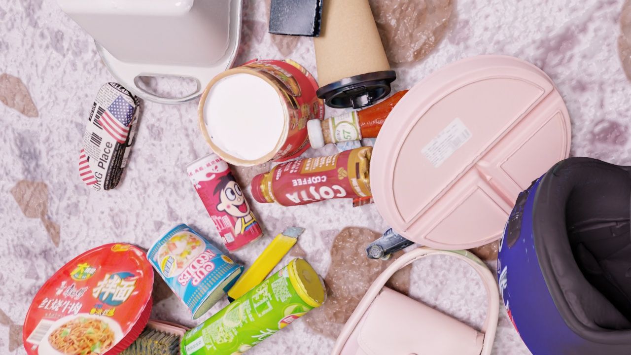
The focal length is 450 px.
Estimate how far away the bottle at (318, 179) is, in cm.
55.7
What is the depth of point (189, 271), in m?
0.58
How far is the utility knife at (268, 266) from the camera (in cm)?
64.4
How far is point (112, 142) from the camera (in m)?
0.62
